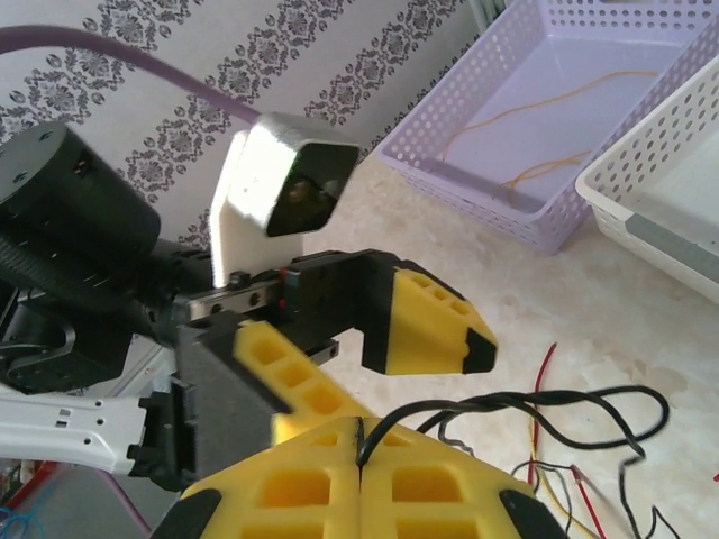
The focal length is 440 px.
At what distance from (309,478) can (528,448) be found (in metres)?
0.36

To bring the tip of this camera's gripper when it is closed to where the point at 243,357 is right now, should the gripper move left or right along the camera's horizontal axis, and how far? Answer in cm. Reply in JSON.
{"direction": "left", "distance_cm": 3.5}

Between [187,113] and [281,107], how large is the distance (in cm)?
14.1

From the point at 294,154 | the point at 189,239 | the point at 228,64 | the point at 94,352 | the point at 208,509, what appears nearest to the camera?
the point at 208,509

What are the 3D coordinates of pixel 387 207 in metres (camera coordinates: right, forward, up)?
(0.039, 0.635, 0.096)

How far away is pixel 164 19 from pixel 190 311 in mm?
536

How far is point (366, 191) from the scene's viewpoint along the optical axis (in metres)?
0.68

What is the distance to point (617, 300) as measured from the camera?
1.326 feet

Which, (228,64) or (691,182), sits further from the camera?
(228,64)

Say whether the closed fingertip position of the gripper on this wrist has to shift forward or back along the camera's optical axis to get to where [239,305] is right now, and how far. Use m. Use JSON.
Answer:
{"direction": "forward", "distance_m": 0.088}

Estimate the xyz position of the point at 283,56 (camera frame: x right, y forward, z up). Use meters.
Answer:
(-0.111, 0.643, 0.319)

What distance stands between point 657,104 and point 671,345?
0.23 m

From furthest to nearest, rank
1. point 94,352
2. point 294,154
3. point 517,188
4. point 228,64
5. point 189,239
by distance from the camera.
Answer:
point 189,239
point 228,64
point 517,188
point 94,352
point 294,154

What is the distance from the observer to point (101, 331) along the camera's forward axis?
236mm

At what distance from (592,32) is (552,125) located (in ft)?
0.51

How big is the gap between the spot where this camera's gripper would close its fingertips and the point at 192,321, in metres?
0.08

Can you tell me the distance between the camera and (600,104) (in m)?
0.53

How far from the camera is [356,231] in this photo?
64.0 centimetres

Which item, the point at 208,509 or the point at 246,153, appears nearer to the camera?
the point at 208,509

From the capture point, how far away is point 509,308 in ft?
1.50

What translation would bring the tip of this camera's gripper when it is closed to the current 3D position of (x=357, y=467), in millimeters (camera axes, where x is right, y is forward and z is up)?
(-1, -23, 5)

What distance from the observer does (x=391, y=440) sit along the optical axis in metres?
0.08

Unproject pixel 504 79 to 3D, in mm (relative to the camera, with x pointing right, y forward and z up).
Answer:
(209, 633, 281)

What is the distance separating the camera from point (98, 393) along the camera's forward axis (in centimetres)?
72.2

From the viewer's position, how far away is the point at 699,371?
34.5 centimetres

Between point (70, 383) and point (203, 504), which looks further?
point (70, 383)

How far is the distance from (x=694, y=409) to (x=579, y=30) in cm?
51.0
